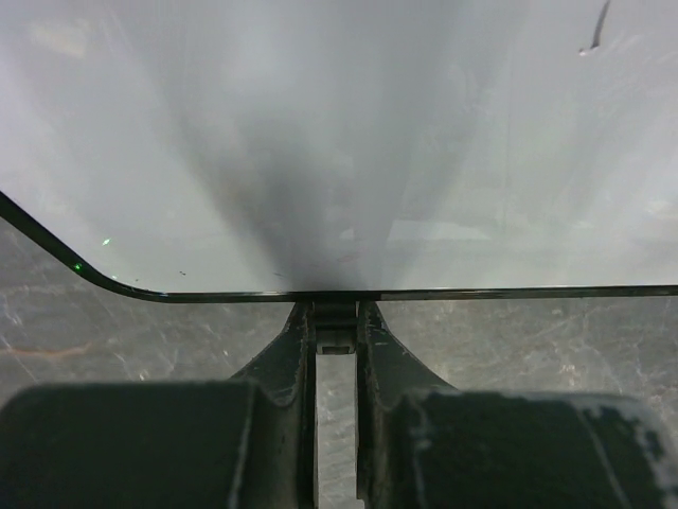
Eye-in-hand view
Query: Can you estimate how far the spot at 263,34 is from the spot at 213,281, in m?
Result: approximately 0.08 meters
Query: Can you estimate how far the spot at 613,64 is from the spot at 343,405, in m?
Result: approximately 0.15 meters
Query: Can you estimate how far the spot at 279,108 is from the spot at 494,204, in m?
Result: approximately 0.05 meters
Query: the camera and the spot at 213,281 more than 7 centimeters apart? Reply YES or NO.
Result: YES
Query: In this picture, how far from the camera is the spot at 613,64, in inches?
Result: approximately 3 inches
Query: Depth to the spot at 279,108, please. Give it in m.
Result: approximately 0.08 meters
